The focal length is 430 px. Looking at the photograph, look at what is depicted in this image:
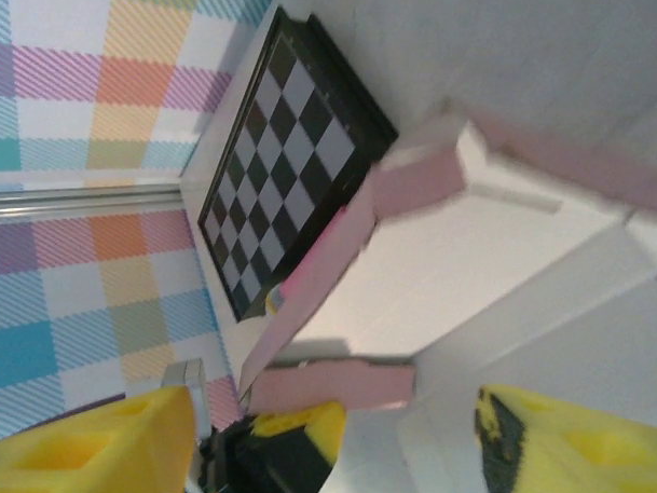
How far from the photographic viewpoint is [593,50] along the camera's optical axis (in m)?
0.246

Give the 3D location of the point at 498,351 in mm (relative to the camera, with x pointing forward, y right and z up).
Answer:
(285, 115, -70)

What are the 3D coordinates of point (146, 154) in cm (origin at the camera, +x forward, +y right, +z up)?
(72.5, -31.4, 15.8)

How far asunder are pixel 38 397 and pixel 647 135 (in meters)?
0.793

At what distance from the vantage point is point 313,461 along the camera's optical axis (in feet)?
0.897

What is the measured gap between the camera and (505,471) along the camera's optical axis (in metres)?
0.081

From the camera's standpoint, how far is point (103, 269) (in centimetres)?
75.3

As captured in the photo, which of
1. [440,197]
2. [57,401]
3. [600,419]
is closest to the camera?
[600,419]

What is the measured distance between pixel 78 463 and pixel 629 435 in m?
0.092

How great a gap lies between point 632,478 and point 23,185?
0.840 metres

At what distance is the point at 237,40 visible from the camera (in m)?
0.548

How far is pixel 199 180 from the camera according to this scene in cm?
74.7

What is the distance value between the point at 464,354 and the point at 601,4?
0.766 feet

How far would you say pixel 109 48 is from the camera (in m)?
0.497

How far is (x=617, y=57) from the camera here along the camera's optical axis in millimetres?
237

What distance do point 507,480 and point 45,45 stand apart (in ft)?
1.925

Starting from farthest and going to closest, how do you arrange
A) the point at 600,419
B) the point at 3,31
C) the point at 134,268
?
the point at 134,268 → the point at 3,31 → the point at 600,419

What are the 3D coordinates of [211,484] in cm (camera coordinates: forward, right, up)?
(24.6, -6.8, -14.0)

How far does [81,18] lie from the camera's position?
1.478ft

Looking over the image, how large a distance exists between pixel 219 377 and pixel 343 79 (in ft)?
1.985

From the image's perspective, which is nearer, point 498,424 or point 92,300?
point 498,424

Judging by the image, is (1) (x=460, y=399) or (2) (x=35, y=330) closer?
(1) (x=460, y=399)

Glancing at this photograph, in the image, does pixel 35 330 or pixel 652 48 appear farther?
pixel 35 330
